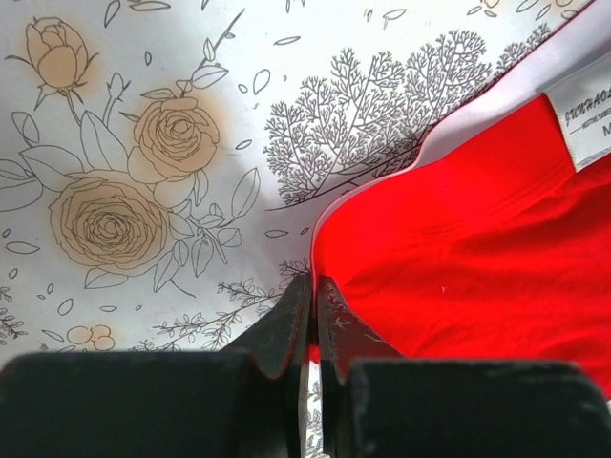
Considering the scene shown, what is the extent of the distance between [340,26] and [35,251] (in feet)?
0.429

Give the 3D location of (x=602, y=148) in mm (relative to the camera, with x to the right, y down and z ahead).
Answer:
(117, -32, 156)

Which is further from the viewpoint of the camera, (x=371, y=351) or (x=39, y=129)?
(x=39, y=129)

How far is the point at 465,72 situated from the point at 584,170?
0.221 ft

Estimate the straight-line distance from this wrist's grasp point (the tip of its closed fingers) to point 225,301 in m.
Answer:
0.044

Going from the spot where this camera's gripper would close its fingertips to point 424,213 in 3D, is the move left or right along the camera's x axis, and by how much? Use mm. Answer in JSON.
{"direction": "right", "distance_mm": 44}

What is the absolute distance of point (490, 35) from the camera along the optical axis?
0.143m

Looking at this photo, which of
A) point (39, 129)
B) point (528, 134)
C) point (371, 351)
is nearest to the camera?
point (371, 351)

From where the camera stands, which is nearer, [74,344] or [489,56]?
[489,56]

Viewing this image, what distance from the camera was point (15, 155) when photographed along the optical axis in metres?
0.132

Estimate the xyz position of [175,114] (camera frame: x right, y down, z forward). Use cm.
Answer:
(-4.2, -3.8, 13.6)

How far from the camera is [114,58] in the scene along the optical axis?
12.6 cm

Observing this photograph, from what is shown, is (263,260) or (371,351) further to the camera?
(263,260)

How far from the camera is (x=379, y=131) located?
15.2 centimetres

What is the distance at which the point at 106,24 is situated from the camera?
0.121 metres

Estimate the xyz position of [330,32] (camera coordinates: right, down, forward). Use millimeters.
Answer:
(8, -64, 134)

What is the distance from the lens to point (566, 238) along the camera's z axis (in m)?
0.173

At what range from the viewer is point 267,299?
6.90 inches

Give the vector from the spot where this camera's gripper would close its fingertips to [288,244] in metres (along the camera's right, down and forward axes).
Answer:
(-0.010, -0.014, 0.017)

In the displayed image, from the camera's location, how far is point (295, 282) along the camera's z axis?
132mm

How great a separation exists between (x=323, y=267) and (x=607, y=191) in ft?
0.423

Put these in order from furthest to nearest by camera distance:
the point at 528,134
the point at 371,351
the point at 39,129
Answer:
the point at 528,134, the point at 39,129, the point at 371,351

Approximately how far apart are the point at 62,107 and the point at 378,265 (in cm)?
12.3

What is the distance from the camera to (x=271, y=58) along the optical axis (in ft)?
0.439

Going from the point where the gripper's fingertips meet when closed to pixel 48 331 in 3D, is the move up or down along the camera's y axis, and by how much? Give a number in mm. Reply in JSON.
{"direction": "down", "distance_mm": 20}

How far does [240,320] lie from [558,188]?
0.144 metres

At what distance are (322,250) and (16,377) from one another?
0.115m
